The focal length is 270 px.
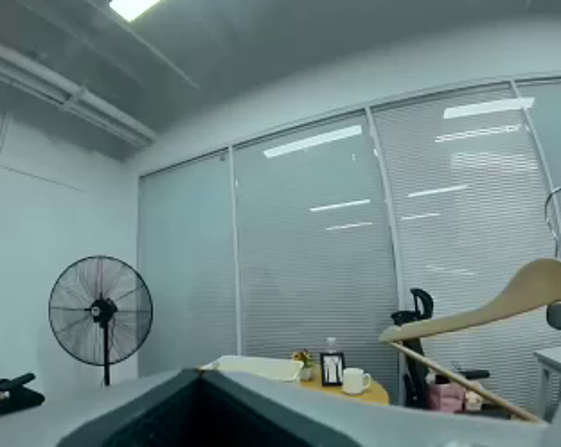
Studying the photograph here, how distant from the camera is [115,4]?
1.14 m

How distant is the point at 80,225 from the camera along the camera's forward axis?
1.93 metres

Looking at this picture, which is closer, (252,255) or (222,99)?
(252,255)

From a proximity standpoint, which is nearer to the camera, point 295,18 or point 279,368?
point 279,368

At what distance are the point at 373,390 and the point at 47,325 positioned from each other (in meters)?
2.20

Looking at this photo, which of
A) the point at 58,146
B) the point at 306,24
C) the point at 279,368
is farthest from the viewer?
the point at 306,24

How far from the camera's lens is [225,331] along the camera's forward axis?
1.89 metres

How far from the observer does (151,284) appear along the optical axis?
216.4cm

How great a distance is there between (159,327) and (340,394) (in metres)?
1.65

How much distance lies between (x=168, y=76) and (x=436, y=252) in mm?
2866

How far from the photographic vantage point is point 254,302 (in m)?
1.89

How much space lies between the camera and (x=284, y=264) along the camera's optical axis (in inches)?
73.92

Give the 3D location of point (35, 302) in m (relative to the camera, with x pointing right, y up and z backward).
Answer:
(-1.789, -0.604, -1.426)

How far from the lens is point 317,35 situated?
2095 mm

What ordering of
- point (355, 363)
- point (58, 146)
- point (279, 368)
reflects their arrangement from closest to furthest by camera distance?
1. point (279, 368)
2. point (355, 363)
3. point (58, 146)

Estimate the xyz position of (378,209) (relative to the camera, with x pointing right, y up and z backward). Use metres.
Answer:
(0.619, 0.091, -1.767)

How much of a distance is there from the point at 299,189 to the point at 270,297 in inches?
30.42

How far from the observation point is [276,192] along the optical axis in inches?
78.28

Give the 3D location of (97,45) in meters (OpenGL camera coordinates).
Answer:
(-1.433, 1.579, -1.727)

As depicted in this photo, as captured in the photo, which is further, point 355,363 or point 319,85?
point 319,85

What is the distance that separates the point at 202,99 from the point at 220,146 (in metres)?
0.59

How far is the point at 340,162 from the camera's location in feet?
6.20

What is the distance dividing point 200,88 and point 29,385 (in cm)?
296.7
